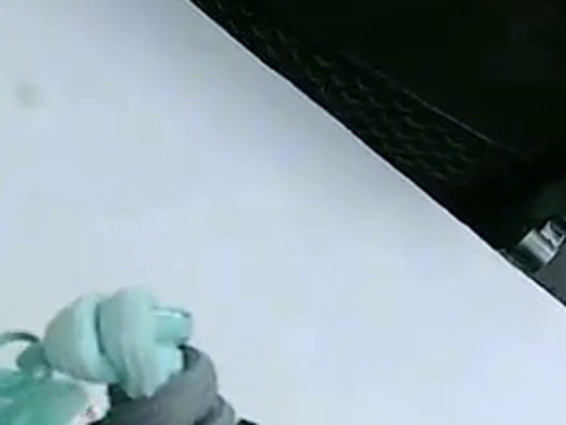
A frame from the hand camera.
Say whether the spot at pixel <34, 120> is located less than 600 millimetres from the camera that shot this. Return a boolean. true
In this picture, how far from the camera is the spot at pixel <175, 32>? 458 millimetres
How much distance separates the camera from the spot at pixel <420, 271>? 459 millimetres
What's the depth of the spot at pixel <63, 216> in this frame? 373 millimetres
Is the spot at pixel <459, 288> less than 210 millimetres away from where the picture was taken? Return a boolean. false
